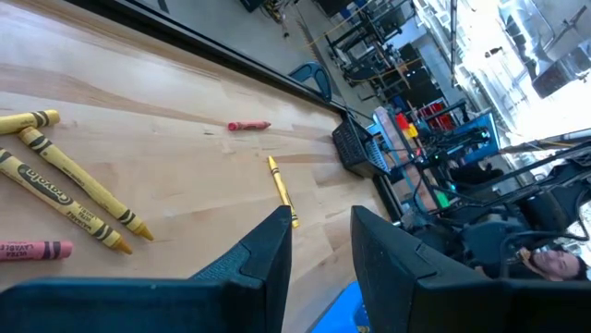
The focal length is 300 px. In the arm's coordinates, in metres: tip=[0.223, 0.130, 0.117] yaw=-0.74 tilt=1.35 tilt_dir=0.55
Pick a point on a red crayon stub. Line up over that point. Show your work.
Red crayon stub: at (248, 125)
Spot straight below the gripper: (124, 319)
Offset right in the image ≈ 0.044 m
Offset up in the image ≈ 0.243 m
Image right, in the arm's axes = (cos(yaw), sin(yaw)) = (cos(-0.74), sin(-0.74)) = (0.738, -0.674)
Image up, in the arm's axes = (-sin(yaw), cos(yaw)) = (0.674, 0.738)
Move = offset right * image right + offset up * image up = 0.044 * (0.738, -0.674) + 0.243 * (0.674, 0.738) = (0.196, 0.150) m
Goal = tip + move = (0.223, 0.130) + (0.196, 0.150) = (0.419, 0.280) m
Distance to move = sqrt(0.196^2 + 0.150^2) = 0.247 m
Lined up before the move (within 0.02 m)? 0.247 >= 0.02, so no
